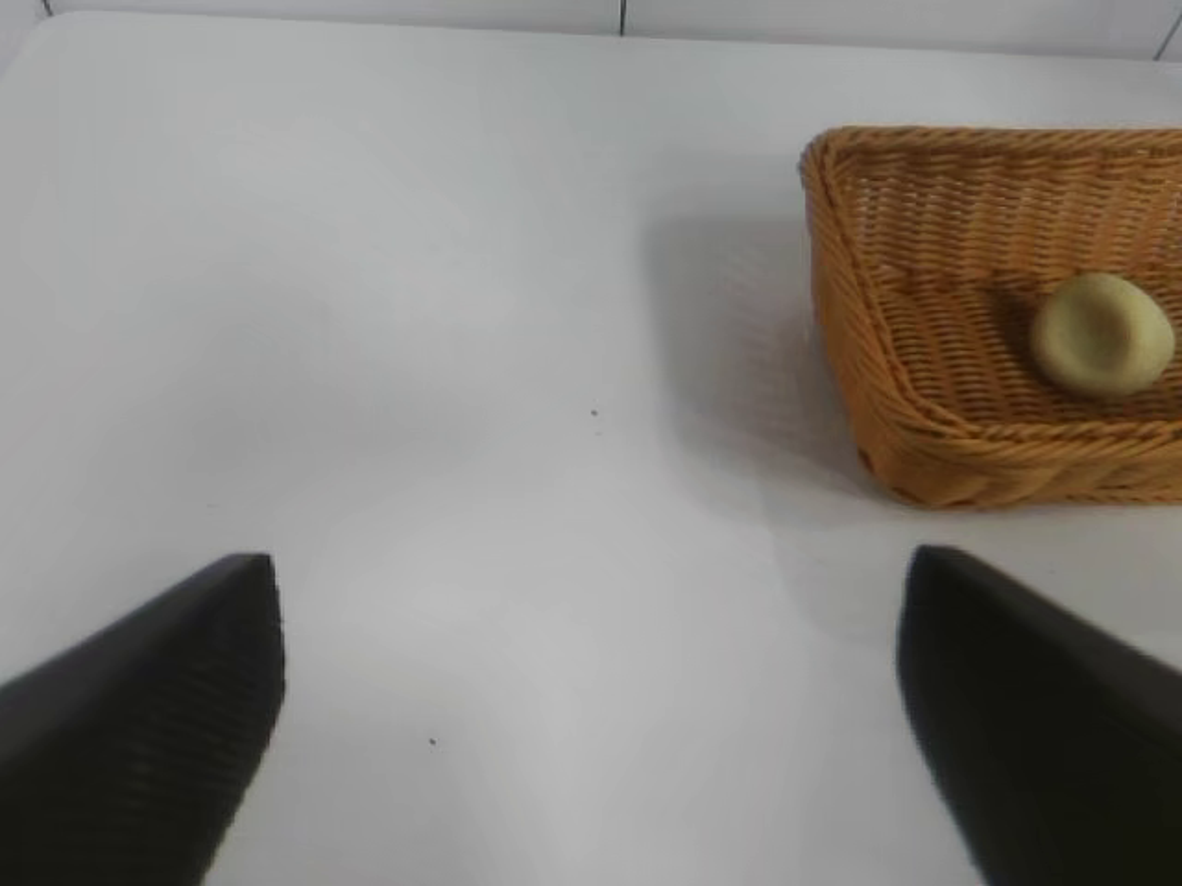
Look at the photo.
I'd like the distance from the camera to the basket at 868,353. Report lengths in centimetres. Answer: Approx. 37.5 centimetres
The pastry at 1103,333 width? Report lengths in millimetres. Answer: Approx. 61 millimetres
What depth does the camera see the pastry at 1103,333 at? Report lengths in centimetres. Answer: Approx. 44.7 centimetres
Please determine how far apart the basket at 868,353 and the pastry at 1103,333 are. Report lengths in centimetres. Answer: Approx. 14.8 centimetres
